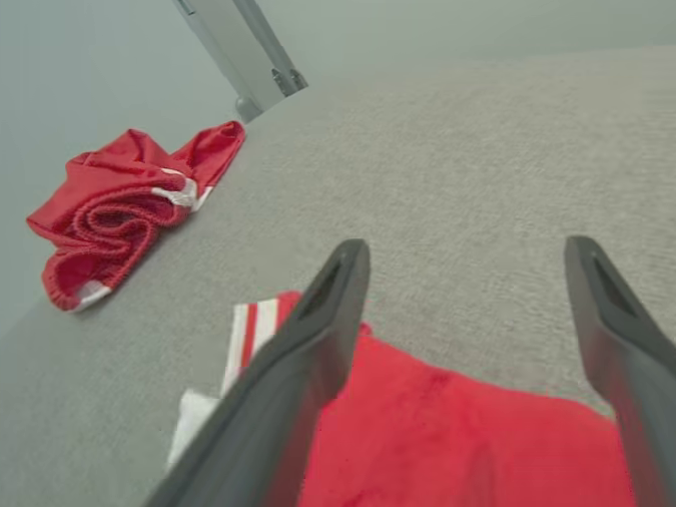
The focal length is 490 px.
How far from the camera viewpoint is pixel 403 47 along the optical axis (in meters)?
0.816

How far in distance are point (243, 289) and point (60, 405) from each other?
12.8 centimetres

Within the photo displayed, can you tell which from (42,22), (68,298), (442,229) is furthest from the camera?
(42,22)

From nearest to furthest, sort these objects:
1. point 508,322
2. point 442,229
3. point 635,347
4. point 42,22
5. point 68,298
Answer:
1. point 635,347
2. point 508,322
3. point 442,229
4. point 68,298
5. point 42,22

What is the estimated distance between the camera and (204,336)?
0.984 ft

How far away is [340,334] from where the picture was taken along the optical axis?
9.1cm

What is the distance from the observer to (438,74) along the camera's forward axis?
0.403 m

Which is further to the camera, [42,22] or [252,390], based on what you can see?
[42,22]

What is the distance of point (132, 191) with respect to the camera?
1.321 feet

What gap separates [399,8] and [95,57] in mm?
512

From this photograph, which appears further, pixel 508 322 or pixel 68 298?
pixel 68 298

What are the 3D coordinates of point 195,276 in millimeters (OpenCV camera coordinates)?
(-91, 14, 354)

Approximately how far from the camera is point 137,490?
24.2cm

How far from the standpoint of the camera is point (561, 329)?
0.178m

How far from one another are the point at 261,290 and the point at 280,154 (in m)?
0.171

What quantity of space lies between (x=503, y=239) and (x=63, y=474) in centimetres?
25.0

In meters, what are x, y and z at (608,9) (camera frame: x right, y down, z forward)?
(0.326, -0.299, 0.527)

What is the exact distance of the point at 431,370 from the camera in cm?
18.9

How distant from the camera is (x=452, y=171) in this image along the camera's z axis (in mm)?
289

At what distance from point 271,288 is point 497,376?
154mm

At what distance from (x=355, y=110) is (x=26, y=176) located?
2.073 feet

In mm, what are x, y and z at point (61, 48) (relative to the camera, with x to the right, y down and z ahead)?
(-430, -325, 850)

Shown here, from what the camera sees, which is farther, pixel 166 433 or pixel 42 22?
pixel 42 22
